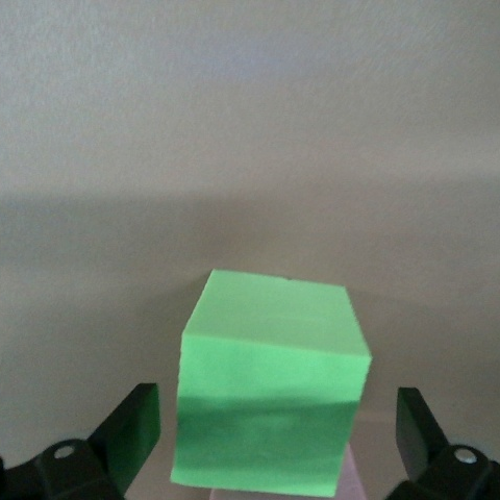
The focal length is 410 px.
Estimate the straight-line distance from the gripper tips to the green block near <276, 356>.
54 mm
